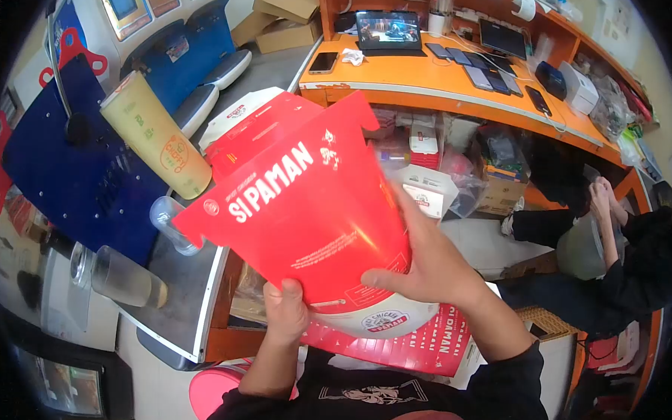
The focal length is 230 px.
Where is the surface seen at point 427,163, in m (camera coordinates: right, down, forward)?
(0.360, -0.184, 0.849)

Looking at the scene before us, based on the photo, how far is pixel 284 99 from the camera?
22.77 inches

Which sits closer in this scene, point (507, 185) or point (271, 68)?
point (271, 68)

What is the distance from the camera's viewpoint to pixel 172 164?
372mm

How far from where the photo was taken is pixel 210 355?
12.82 inches

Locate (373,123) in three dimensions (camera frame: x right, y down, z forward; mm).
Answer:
(40, -94, 238)

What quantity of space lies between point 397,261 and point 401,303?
75 mm

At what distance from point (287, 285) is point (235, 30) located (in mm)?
1148

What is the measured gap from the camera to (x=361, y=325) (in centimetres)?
31.5

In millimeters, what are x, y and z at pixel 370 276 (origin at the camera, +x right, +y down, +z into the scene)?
(37, 72, 242)

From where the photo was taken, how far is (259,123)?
536mm

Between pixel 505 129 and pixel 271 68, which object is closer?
pixel 271 68

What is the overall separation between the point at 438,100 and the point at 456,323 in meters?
0.605

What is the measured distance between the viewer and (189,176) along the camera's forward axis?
0.429 m

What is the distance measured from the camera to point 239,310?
0.652 meters

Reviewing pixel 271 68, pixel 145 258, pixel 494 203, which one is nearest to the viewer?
pixel 145 258

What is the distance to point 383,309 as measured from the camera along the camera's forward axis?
28.8 centimetres

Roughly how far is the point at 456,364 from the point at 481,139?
1.120 meters

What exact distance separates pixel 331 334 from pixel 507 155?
1189mm

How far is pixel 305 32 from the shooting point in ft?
2.440

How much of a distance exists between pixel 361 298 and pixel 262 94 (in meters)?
0.619

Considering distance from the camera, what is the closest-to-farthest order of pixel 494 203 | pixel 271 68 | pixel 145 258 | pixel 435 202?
pixel 145 258
pixel 271 68
pixel 435 202
pixel 494 203
